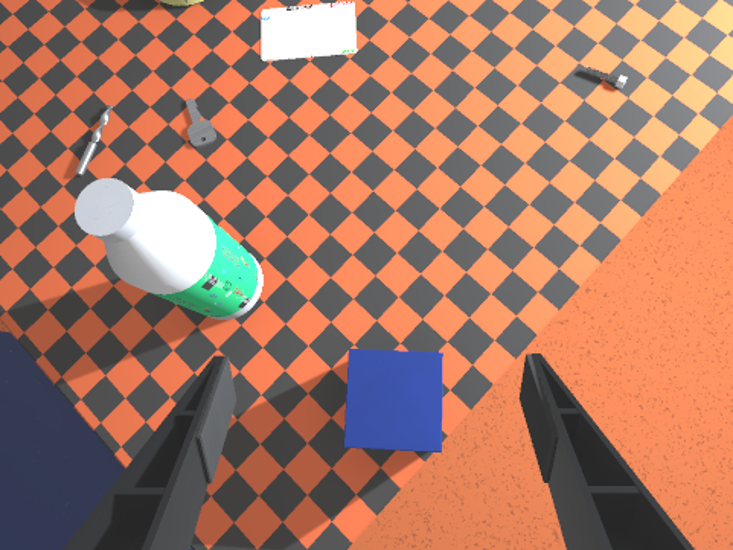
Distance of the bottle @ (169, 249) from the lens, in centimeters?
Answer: Around 31.6 centimetres
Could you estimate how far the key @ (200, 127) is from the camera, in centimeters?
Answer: Around 49.4 centimetres
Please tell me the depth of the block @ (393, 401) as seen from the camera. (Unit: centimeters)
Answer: Around 37.5 centimetres
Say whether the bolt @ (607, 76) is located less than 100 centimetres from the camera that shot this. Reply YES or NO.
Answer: YES
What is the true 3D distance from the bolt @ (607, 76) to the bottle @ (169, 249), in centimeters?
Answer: Around 37.6 centimetres
